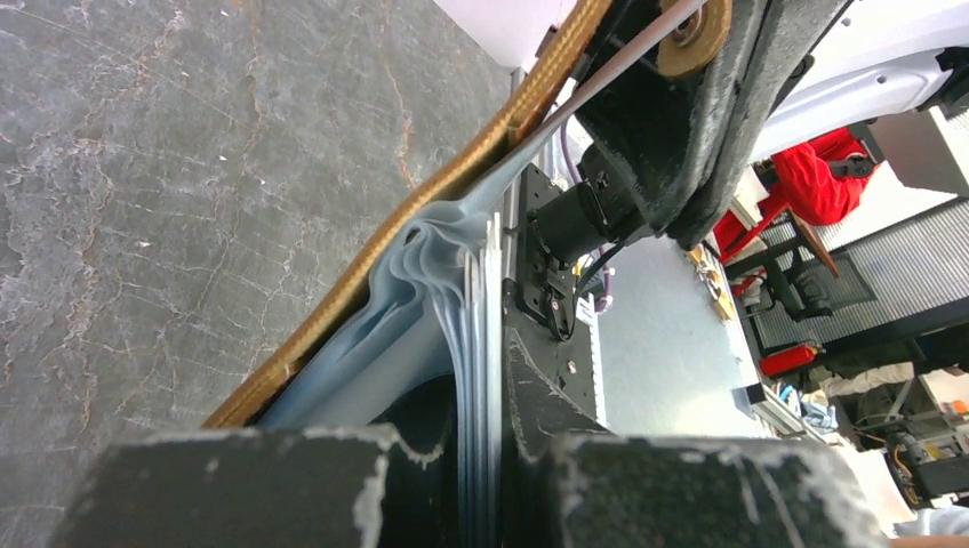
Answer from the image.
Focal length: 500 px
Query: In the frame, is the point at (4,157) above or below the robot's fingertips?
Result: above
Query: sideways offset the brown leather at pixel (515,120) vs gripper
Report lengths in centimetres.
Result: 0.7 cm right
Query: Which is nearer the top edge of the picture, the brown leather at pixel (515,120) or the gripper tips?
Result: the brown leather at pixel (515,120)
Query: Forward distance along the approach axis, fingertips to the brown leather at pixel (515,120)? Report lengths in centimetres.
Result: 1.3 cm
